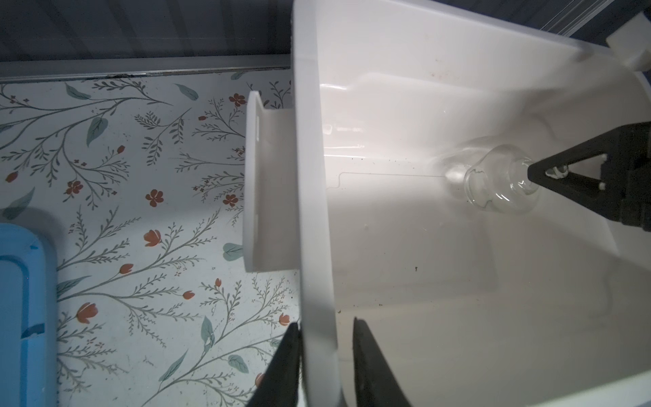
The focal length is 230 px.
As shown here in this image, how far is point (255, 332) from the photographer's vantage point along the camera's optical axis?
0.760ft

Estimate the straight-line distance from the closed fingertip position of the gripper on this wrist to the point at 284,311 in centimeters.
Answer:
16.5

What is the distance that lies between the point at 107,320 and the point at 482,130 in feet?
1.406

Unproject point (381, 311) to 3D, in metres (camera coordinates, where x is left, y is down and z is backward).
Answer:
(-0.064, 0.116, -0.261)

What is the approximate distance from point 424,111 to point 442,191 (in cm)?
13.0

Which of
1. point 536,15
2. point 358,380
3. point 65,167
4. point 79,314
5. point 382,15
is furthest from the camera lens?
point 536,15

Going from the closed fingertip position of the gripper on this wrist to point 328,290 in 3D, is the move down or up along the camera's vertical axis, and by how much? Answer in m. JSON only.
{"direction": "up", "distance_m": 0.020}

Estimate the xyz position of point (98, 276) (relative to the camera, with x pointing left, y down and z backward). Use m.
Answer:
(0.212, 0.064, -0.212)

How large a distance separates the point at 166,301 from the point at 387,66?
0.911ft

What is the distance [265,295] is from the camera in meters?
0.243

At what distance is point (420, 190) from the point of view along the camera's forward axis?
0.309 m

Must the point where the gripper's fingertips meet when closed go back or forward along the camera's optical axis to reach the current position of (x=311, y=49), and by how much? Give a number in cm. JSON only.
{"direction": "forward", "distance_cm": 2.7}

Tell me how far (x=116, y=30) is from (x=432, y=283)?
47.1cm

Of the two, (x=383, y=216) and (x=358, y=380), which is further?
(x=383, y=216)

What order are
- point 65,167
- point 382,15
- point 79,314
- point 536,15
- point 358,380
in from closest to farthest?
point 358,380, point 382,15, point 79,314, point 65,167, point 536,15

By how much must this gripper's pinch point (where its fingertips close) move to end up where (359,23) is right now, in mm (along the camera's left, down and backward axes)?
(-22, -157, -50)

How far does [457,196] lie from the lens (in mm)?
319

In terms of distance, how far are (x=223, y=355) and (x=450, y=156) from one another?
35.4cm

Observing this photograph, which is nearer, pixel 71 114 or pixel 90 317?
pixel 90 317

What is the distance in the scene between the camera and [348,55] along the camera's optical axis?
0.162 meters

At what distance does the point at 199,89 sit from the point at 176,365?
28.4 cm

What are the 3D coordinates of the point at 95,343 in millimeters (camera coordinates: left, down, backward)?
(202, 114, -200)

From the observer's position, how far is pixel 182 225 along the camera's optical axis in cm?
24.1

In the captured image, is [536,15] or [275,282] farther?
[536,15]

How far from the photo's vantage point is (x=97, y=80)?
0.848ft

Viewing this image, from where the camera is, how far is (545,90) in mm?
223

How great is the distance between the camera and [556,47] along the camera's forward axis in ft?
0.614
